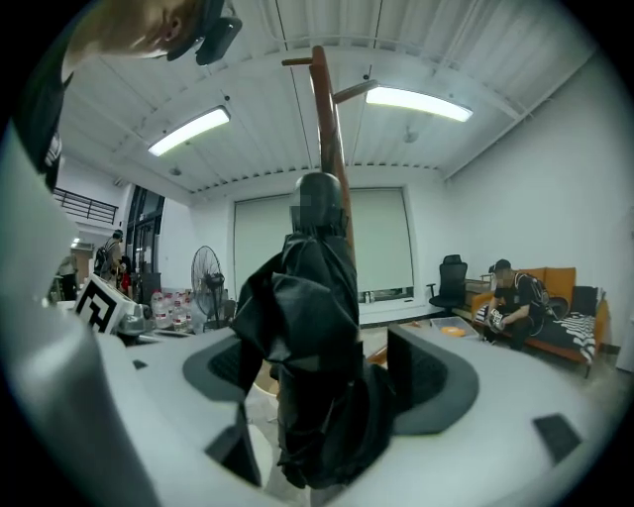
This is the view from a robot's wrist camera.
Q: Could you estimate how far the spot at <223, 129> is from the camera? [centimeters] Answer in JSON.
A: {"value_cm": 139.1}
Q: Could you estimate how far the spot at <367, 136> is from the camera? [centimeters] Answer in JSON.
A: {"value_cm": 181.2}
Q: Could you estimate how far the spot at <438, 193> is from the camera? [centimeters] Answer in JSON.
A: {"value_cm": 249.0}
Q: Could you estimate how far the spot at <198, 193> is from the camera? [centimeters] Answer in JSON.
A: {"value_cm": 275.6}
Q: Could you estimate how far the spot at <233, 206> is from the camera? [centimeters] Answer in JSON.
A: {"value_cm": 288.7}
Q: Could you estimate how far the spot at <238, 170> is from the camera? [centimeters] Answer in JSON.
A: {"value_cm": 235.3}
